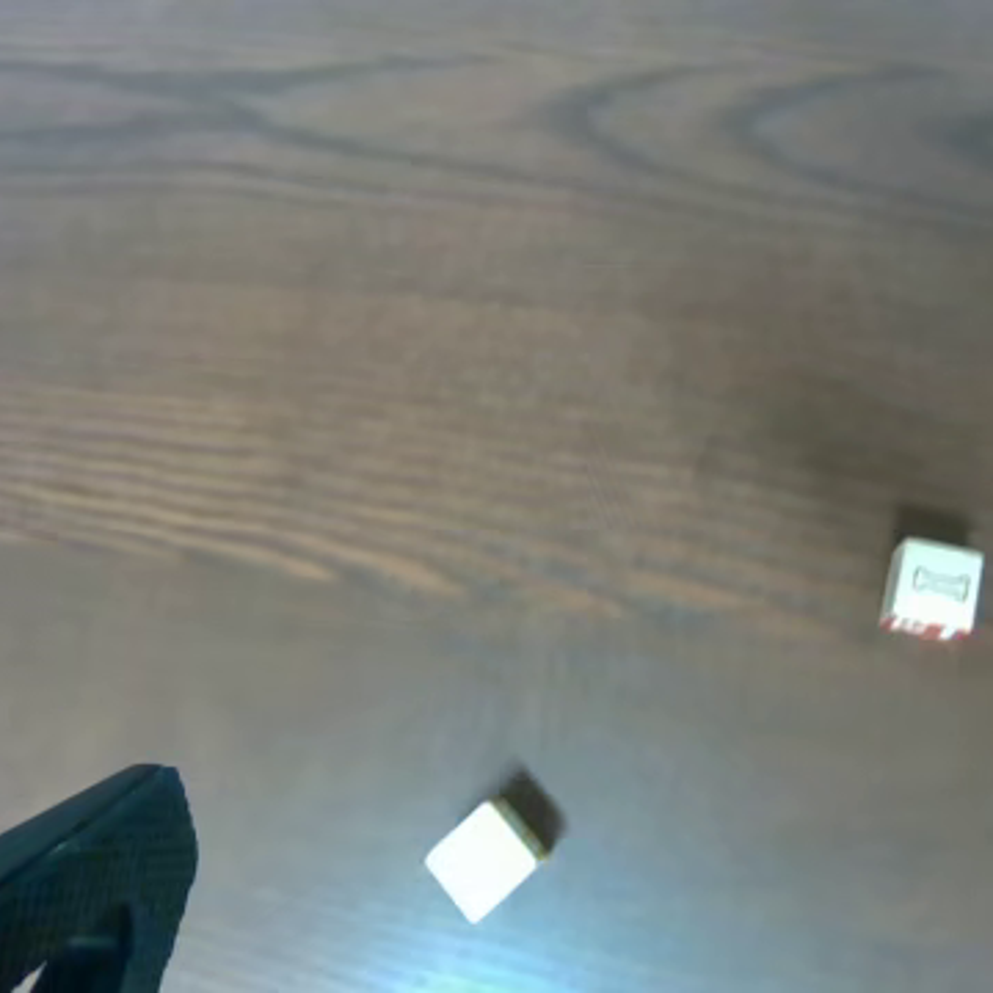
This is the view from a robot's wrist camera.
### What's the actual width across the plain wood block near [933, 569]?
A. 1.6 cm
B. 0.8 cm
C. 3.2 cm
C

